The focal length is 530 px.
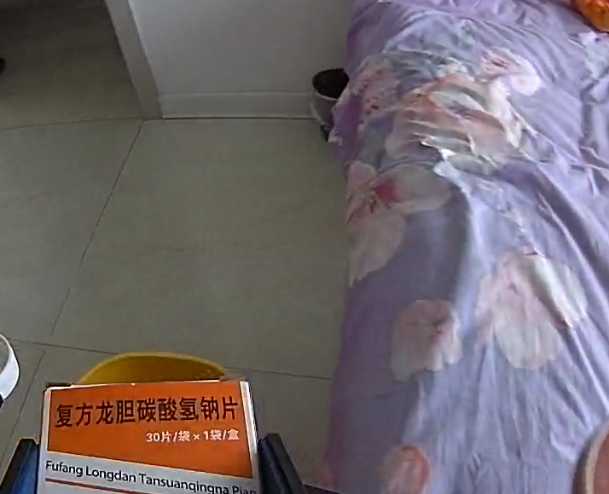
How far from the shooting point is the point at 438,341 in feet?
1.396

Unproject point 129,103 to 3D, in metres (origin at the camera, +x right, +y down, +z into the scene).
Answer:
(-0.527, -0.466, 1.548)

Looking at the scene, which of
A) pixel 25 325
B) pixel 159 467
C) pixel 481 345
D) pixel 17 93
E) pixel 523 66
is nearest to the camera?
pixel 159 467

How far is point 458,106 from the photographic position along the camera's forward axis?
63.2 cm

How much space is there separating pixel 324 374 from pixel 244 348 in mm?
162

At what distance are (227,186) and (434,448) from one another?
3.272 ft

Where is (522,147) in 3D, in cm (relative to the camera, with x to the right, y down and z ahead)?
(27.3, -12.5, 60.1)

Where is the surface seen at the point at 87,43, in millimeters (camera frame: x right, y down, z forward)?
(-823, -858, 1894)

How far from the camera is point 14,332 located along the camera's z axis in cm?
99.4

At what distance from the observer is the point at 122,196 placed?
1.261 m

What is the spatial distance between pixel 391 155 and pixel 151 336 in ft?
2.022

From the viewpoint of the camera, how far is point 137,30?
1.256 metres

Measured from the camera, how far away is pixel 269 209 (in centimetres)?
122.0

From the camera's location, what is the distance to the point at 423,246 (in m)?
0.507

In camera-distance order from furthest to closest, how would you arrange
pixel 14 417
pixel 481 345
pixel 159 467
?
pixel 14 417 > pixel 481 345 > pixel 159 467

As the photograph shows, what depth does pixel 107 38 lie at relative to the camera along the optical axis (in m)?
1.893

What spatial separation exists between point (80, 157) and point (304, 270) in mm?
753

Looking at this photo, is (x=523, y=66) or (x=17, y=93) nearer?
(x=523, y=66)

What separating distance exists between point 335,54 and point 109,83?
81.7cm

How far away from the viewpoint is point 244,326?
3.316 ft

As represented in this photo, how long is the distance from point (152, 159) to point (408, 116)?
2.923 ft

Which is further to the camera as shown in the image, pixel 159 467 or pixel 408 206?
pixel 408 206

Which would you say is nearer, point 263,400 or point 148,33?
point 263,400
